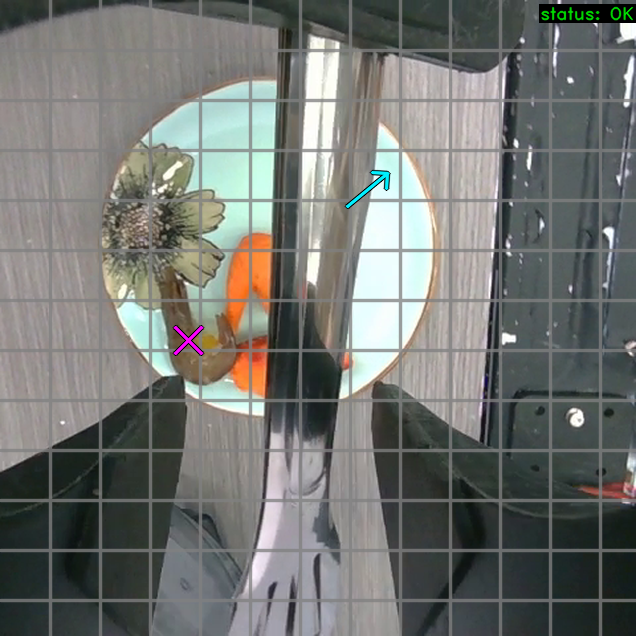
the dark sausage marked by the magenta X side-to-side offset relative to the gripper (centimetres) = 6 left
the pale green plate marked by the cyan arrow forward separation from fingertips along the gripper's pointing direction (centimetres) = 18
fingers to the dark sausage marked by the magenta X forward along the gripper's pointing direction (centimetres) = 14
